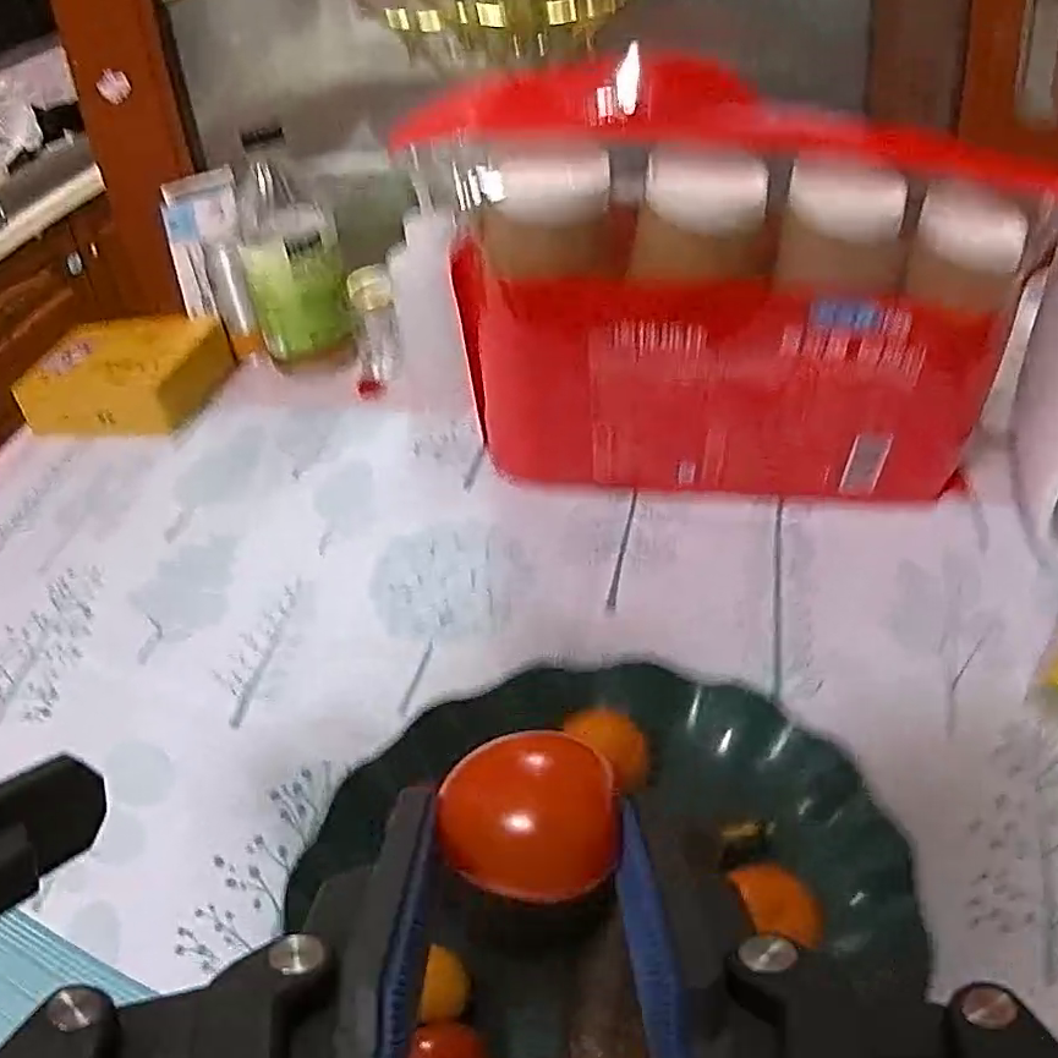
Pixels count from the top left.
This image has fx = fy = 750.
Not the length, the width: how wide is the red tomato? A rough figure will do.
1 inch

How far off is the green plate from whoever took this picture? A rough figure will do.
11 inches

Using depth, how far is the green plate at (843, 778) from the red tomato at (525, 834)? A rough figure will do.
8 inches

